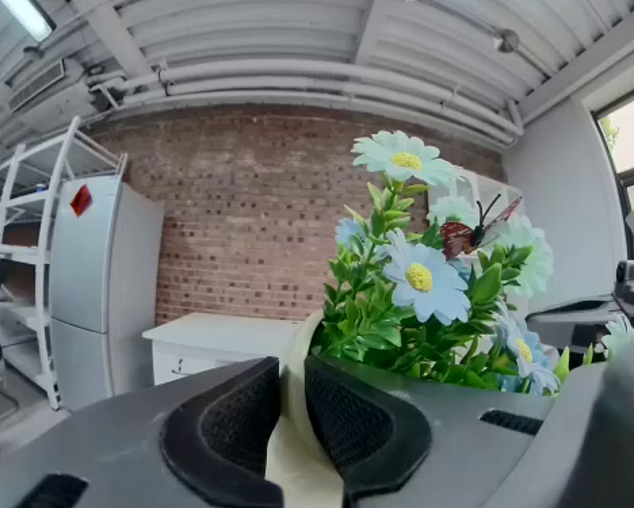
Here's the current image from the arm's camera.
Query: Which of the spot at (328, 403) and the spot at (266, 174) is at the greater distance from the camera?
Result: spot at (266, 174)
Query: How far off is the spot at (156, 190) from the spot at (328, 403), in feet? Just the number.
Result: 6.1
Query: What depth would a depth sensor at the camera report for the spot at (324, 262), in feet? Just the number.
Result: 4.9
